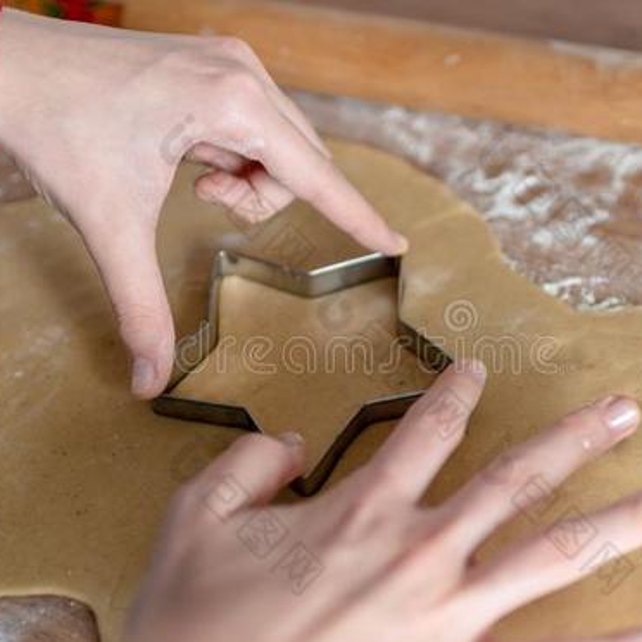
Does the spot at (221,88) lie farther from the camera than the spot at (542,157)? no
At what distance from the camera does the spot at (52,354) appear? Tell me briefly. About 63.1cm.
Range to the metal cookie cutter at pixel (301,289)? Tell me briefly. Roughly 64.4cm from the viewpoint.
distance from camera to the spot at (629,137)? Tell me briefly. It's roughly 70.2cm from the lens.
